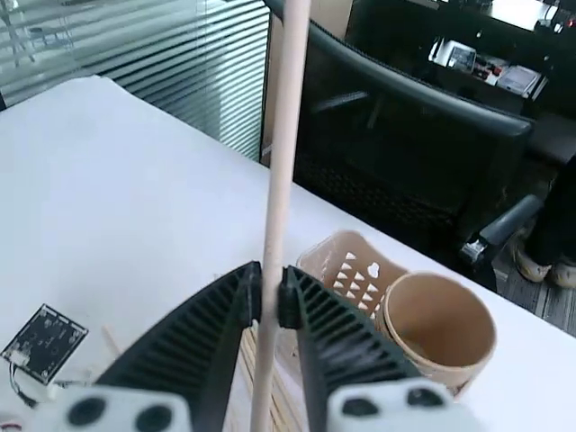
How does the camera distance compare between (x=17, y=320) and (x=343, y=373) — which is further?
(x=17, y=320)

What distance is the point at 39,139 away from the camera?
586 millimetres

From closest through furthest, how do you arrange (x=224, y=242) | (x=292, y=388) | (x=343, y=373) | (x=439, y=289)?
(x=343, y=373) < (x=439, y=289) < (x=292, y=388) < (x=224, y=242)

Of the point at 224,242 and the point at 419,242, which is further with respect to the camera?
the point at 419,242

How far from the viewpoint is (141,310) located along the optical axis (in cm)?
43.4

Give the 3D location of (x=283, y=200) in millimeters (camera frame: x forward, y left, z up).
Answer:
(125, 4, 5)

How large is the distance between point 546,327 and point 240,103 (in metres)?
1.015

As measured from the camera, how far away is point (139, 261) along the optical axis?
47.3cm

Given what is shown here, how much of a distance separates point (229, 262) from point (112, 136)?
0.963ft

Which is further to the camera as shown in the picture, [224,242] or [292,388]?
[224,242]

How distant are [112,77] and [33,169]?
0.373 meters

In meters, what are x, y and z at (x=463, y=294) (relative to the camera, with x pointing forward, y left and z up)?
(0.311, -0.128, -0.060)

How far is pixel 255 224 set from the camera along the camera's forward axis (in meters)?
0.538

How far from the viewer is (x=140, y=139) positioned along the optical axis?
0.620 meters

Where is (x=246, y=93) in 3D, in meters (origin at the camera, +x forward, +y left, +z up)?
(1.251, 0.153, 0.379)

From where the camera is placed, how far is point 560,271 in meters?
1.485

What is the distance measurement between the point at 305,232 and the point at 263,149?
962 mm

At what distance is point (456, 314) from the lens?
0.321 metres

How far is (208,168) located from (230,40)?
64.0 centimetres

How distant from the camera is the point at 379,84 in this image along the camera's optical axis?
61.9 cm

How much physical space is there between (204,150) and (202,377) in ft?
1.871

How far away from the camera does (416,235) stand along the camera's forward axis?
79.4 centimetres

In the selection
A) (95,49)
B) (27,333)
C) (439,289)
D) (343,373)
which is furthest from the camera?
(95,49)
